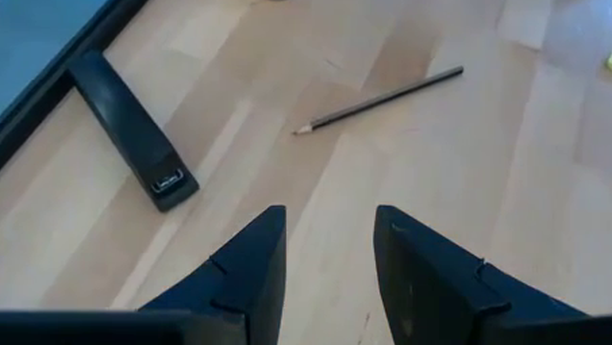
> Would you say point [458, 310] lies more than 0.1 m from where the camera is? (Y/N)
N
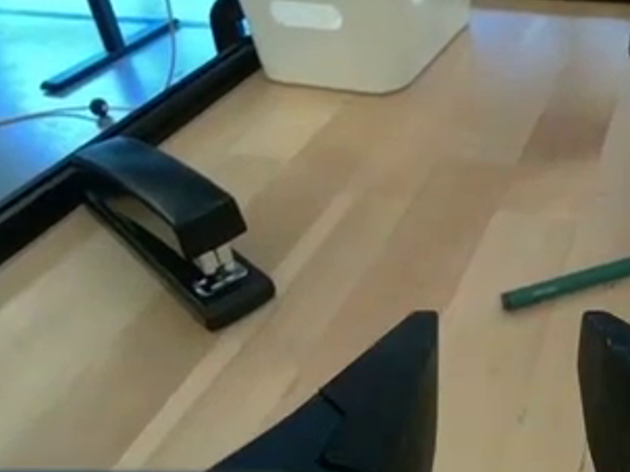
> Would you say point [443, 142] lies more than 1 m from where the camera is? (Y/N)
N
